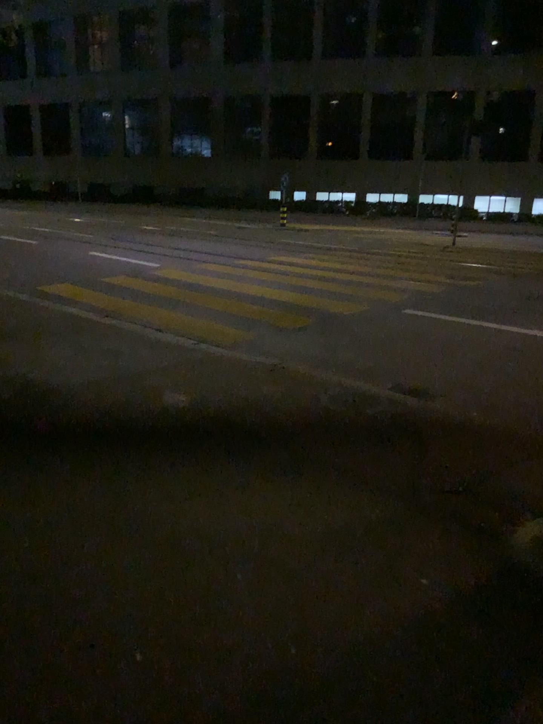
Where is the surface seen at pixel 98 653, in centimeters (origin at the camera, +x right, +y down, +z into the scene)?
(-56, 98, 197)

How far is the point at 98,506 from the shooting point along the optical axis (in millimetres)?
2928

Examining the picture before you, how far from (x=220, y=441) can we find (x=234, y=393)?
2.93ft

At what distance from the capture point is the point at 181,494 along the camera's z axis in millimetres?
3072

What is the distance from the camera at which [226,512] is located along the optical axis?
2.90 metres

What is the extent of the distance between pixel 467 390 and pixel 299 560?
2.91 meters

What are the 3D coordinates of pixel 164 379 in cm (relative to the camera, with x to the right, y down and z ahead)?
(-88, 21, 498)

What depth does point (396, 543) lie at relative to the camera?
2.63 m

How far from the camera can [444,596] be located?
2268mm

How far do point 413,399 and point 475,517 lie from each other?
1.89 m

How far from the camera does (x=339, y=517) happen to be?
2.85m

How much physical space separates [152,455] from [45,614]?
4.81ft

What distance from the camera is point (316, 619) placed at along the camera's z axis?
2.15 m

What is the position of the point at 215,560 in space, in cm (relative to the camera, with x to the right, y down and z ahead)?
(-23, 86, 249)

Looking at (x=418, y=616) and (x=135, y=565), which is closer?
(x=418, y=616)

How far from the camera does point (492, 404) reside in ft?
15.0

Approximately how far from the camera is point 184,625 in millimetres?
2107

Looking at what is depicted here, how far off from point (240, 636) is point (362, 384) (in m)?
3.14

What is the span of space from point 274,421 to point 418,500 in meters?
1.38
